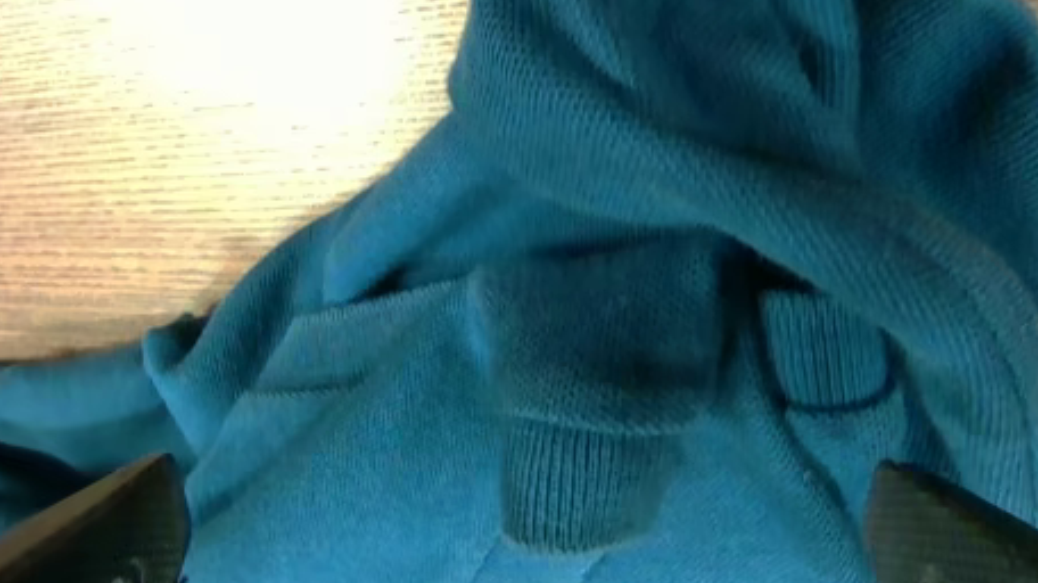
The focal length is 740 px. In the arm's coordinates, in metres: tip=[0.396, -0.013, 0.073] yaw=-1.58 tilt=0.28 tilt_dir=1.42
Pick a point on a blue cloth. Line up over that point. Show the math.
Blue cloth: at (531, 415)
Going straight down, the gripper lands at: (602, 340)
Error right in the image ≈ -0.010 m
Error up in the image ≈ -0.011 m
Image right, in the arm's axes = (cos(yaw), sin(yaw)) = (cos(-1.58), sin(-1.58)) = (-0.009, -1.000)
Image up, in the arm's axes = (-sin(yaw), cos(yaw)) = (1.000, -0.009)
Move = error right × image right + error up × image up = -0.010 × (-0.009, -1.000) + (-0.011) × (1.000, -0.009) = (-0.011, 0.010) m
Goal = tip + move = (0.396, -0.013) + (-0.011, 0.010) = (0.385, -0.003) m
Distance to move = √((-0.011)² + 0.010²) = 0.015 m
Lined up before the move (within 0.02 m)? 0.015 < 0.02, so yes
